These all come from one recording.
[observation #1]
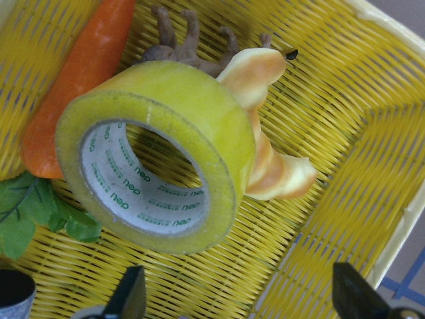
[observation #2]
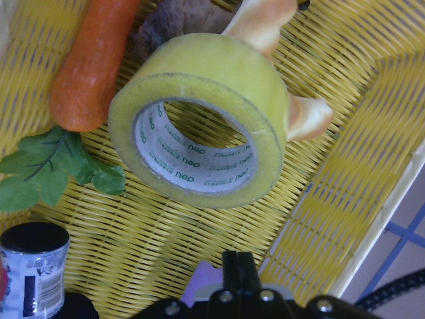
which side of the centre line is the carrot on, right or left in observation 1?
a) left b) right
a)
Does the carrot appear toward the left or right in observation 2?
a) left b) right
a)
